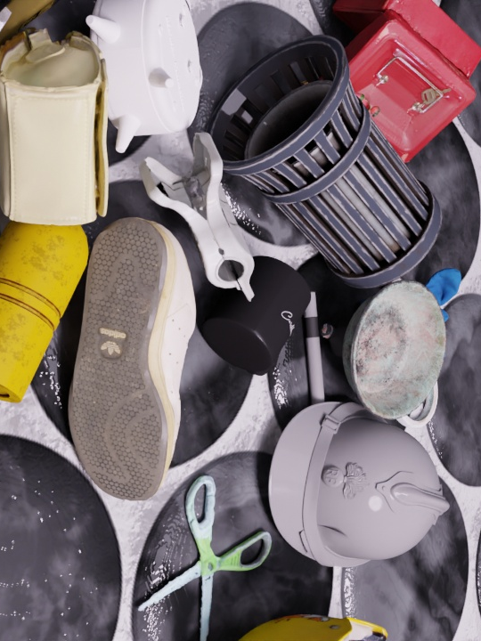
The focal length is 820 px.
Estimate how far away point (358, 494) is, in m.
0.832
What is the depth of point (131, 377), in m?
0.668
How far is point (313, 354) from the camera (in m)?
0.902
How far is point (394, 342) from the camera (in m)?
0.904
